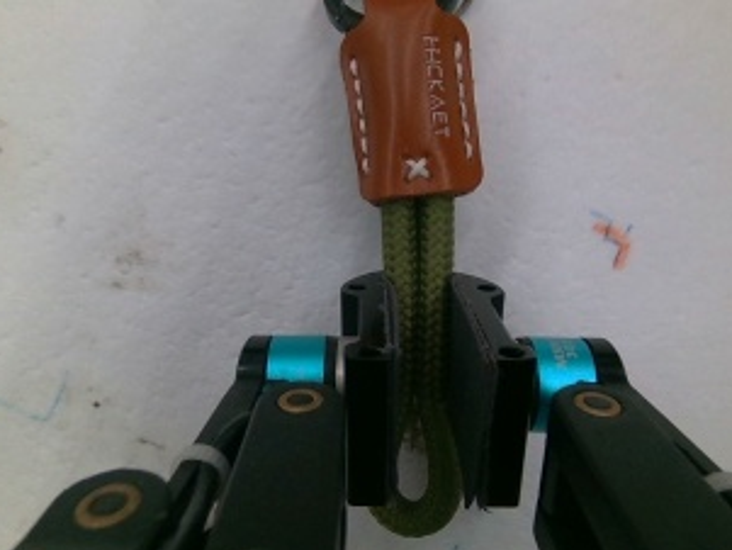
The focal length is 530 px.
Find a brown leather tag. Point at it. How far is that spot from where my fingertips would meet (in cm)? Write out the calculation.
Where the fingertips would meet: pixel (412, 326), depth ≈ 11.4 cm
Brown leather tag: pixel (404, 47), depth ≈ 8.2 cm
Ahead = object depth − fingertip depth = 8.2 − 11.4 = -3.2 cm
Right of the fingertips ≈ -0.4 cm
Down from the fingertips ≈ -4.6 cm
Total distance = √(ahead² + right² + down²) = √((-3.2)² + (-0.4)² + (-4.6)²) = 5.6 cm
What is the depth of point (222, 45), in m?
0.12
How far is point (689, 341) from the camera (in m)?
0.12
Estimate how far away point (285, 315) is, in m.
0.12
